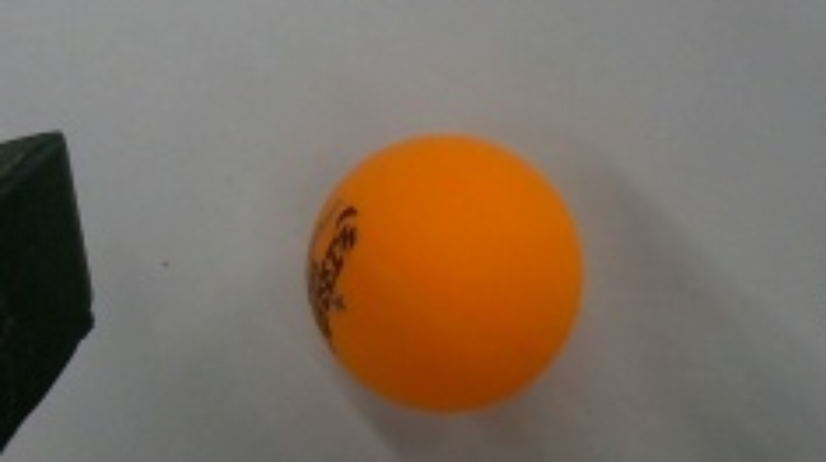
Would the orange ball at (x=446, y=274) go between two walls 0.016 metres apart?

no

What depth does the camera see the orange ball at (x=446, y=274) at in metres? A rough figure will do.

approximately 0.10 metres

